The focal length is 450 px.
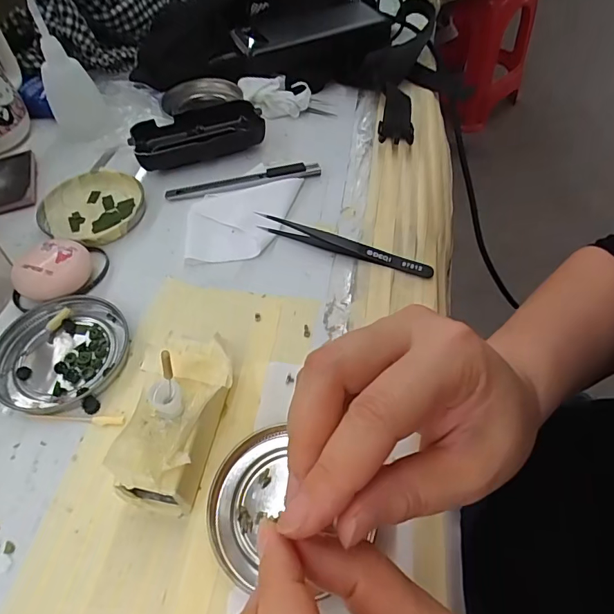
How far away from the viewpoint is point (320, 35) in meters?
0.437

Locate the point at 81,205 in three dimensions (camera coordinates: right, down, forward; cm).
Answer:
(-18.1, -8.1, 36.1)

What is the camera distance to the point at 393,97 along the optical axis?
393 millimetres

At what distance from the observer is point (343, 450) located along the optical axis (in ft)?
0.455

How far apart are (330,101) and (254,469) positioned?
0.352m

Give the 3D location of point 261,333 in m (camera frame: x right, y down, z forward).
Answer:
(-0.029, 0.017, 0.284)

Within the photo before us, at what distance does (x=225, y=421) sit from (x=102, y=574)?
0.088 meters

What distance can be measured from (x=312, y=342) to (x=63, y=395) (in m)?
0.150

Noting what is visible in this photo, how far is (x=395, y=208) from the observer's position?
0.339 meters

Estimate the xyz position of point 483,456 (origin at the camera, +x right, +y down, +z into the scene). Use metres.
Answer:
(0.064, 0.054, 0.162)

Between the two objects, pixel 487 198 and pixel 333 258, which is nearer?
pixel 333 258

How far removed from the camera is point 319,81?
1.505 ft

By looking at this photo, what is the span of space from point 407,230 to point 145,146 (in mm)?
237

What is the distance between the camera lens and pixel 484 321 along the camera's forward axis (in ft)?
4.813

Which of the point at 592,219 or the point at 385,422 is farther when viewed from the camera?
the point at 592,219

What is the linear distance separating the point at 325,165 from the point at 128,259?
179 mm

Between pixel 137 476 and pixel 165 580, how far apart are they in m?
0.053

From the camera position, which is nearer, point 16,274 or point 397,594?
point 397,594

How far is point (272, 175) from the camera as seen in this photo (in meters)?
0.367

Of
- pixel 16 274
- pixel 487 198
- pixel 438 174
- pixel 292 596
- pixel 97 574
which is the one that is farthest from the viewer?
pixel 487 198

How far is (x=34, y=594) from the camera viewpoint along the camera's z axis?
203mm

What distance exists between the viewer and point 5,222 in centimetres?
35.0

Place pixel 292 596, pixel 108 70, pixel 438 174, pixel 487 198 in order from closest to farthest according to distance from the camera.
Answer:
pixel 292 596 → pixel 438 174 → pixel 108 70 → pixel 487 198
